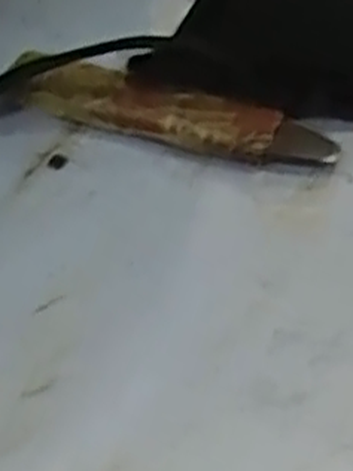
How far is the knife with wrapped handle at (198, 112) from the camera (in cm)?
44.8
